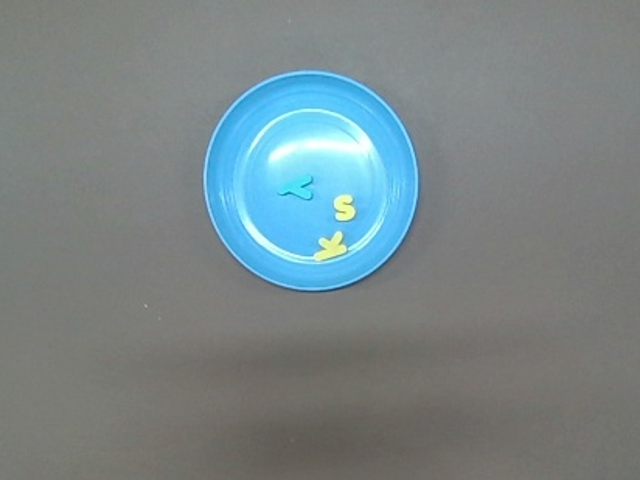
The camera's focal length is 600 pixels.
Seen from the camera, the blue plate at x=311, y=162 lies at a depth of five hundred seventy millimetres.
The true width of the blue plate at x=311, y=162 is one hundred ninety-eight millimetres.
